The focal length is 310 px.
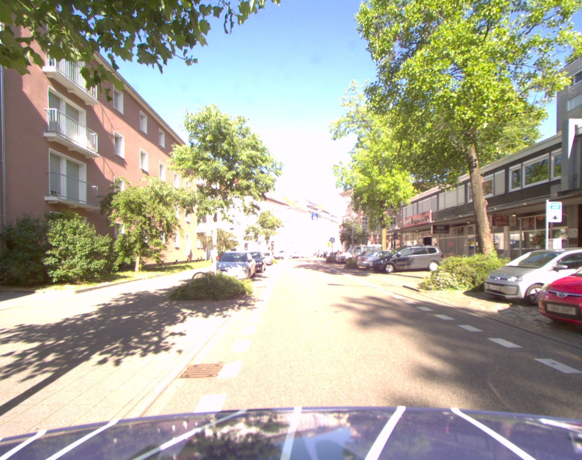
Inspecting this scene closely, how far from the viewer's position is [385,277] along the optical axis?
57.6ft

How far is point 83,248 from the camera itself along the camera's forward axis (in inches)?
465

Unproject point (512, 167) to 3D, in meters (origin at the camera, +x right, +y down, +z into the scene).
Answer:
(14.01, -3.88, 19.35)

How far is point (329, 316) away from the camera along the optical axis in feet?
24.6

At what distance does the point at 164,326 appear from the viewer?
6.80 m

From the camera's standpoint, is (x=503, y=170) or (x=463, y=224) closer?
(x=503, y=170)

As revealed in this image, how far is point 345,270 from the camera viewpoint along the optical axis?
24.1 metres

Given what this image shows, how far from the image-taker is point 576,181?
1480cm

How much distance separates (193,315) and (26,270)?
23.3ft

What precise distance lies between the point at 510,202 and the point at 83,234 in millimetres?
23262

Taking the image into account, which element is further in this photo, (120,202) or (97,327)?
(120,202)

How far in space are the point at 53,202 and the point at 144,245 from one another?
17.6 feet

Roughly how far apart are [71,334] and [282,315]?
4.49 meters

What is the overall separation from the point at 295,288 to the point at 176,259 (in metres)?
19.2

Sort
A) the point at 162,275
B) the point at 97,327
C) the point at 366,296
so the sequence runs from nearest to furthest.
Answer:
the point at 97,327 → the point at 366,296 → the point at 162,275

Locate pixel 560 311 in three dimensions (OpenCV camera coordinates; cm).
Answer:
(506, 154, 551)

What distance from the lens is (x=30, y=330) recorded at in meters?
6.38

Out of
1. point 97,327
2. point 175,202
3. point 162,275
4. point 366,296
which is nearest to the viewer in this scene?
point 97,327

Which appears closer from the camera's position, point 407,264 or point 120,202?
point 120,202

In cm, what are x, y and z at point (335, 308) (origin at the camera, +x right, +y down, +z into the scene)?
(125, 221, 840)

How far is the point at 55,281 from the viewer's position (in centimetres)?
1196

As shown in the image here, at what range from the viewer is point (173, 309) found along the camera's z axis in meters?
8.62

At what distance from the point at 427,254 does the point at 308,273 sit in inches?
306
